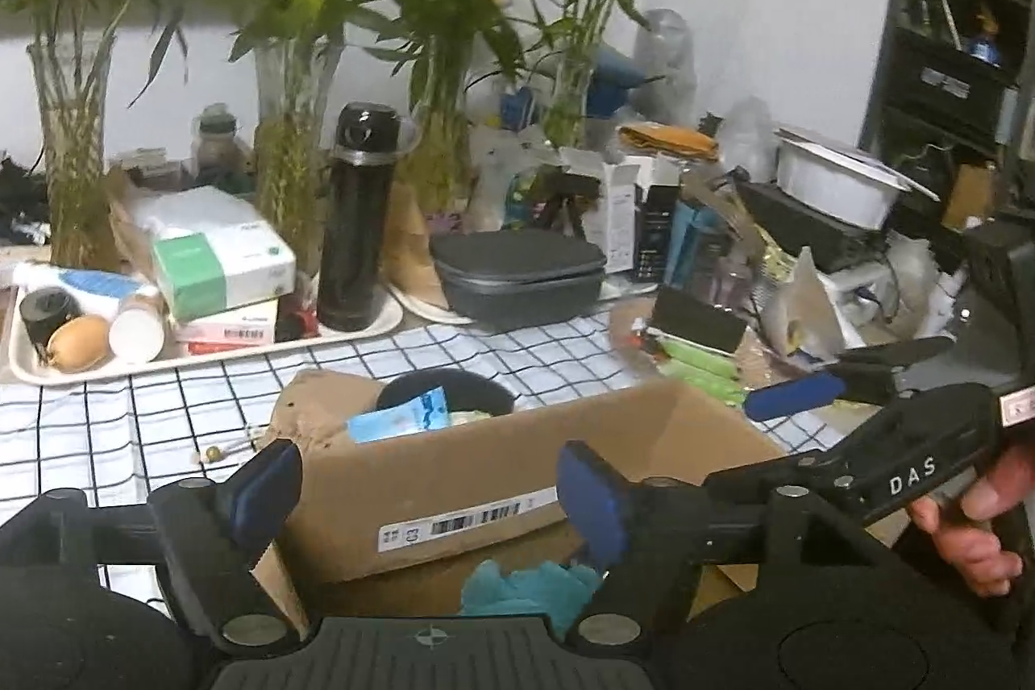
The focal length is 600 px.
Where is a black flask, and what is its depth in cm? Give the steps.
Pixel: (365, 150)
Opposite edges: (328, 213), (384, 221)
Span in pixels = sqrt((384 - 328)^2 + (221 - 213)^2) = 57 px
Real span ≈ 5.7 cm
Distance = focal length * real span / span in pixels = 600 * 5.7 / 57 = 60.0 cm
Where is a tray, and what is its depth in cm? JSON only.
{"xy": [25, 364], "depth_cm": 47.0}
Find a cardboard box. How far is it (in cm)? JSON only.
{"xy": [473, 488], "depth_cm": 28.3}
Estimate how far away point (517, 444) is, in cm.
28.5
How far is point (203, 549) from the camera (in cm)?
7.6
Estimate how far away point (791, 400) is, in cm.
27.3
